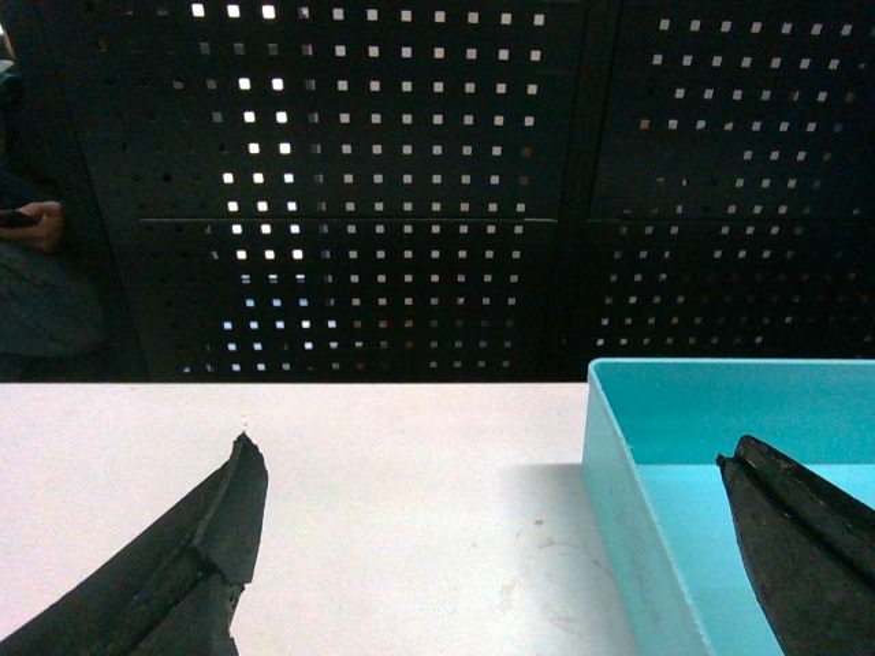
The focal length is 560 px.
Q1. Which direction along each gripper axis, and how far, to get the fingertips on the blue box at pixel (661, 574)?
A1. Right: 9.7 cm, then down: 16.9 cm, then forward: 9.9 cm.

